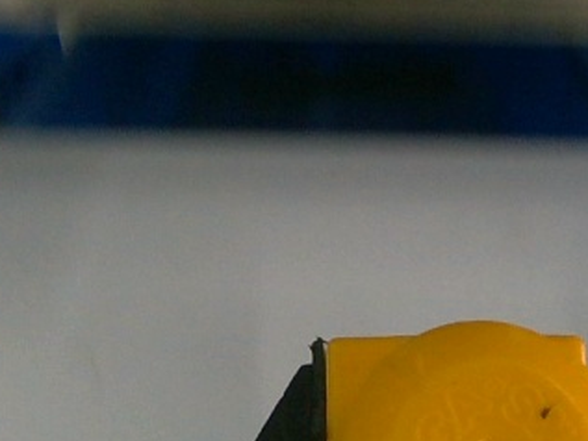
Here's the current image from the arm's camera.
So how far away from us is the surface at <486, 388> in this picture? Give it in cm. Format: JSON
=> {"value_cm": 6.9}
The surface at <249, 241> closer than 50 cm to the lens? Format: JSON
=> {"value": true}
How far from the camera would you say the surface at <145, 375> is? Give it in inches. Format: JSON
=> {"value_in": 10.3}
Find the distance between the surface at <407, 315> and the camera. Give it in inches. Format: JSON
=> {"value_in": 10.6}
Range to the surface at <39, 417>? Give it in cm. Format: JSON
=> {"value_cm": 25.3}
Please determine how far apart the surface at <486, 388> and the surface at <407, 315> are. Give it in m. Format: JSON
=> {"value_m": 0.203}
